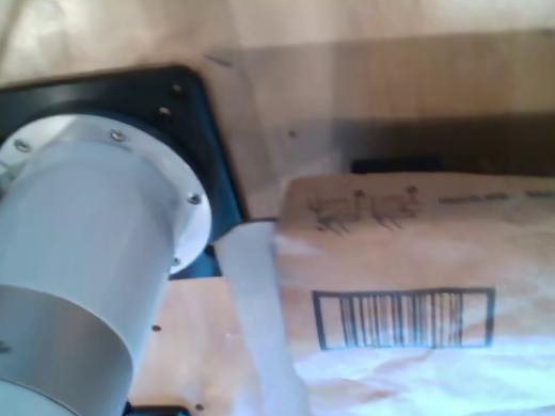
The black mounting plate at (187, 113) appears at a camera distance of thirty-four centimetres.
The segment joining the spot at pixel (236, 159) and the black mounting plate at (187, 113) has a length of four centimetres.
The z-distance from the camera to the spot at pixel (58, 175) is thirty-two centimetres.
The distance separating the spot at pixel (58, 175) and the spot at pixel (286, 166) is roughly twelve centimetres.
The picture puts the spot at pixel (33, 374) at a depth of twenty-four centimetres.
When the spot at pixel (421, 342) and the spot at pixel (286, 166) are compared by distance to the camera, the closer is the spot at pixel (421, 342).
